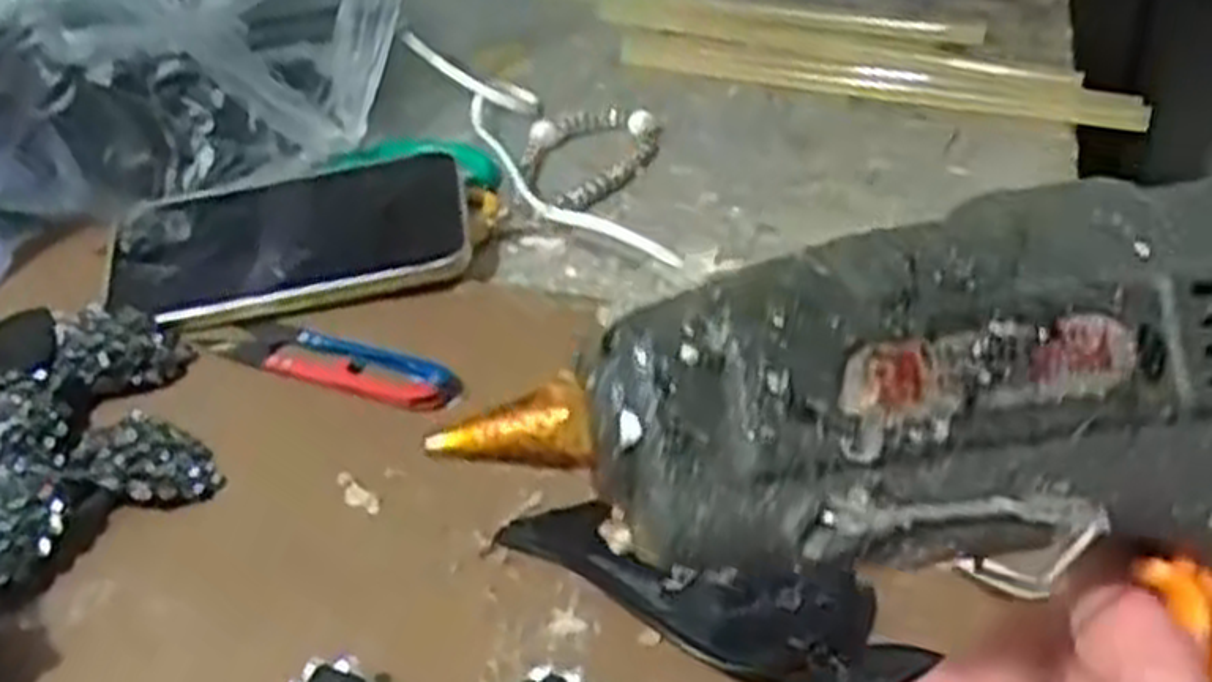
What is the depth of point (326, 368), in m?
0.50
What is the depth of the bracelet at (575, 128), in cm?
62.1
